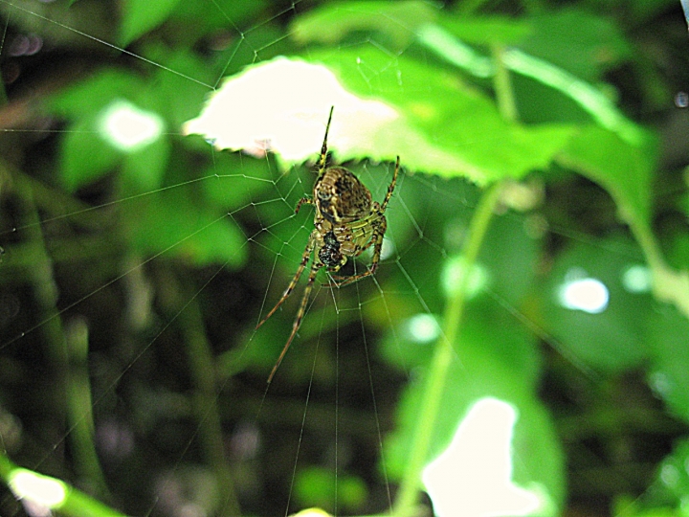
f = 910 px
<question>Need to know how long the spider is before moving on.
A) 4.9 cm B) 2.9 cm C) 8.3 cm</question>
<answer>B</answer>
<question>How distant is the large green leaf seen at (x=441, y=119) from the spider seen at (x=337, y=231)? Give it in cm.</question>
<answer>1.9 cm</answer>
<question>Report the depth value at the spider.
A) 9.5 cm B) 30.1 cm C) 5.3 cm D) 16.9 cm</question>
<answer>A</answer>
